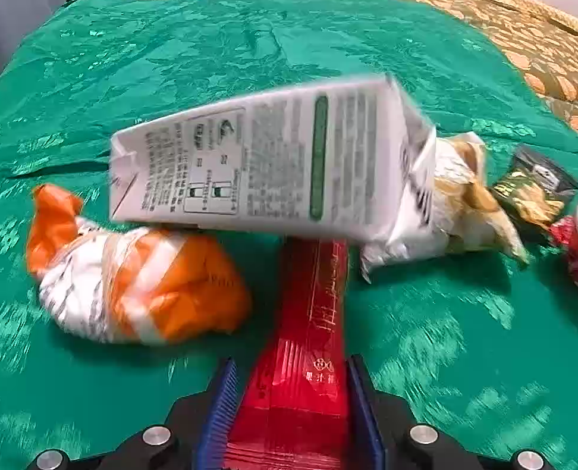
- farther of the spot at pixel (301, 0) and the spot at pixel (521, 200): the spot at pixel (301, 0)
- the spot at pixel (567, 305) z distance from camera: 0.149 m
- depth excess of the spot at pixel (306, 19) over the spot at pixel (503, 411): 0.291 m
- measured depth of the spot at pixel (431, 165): 0.107 m
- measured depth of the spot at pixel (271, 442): 0.094 m
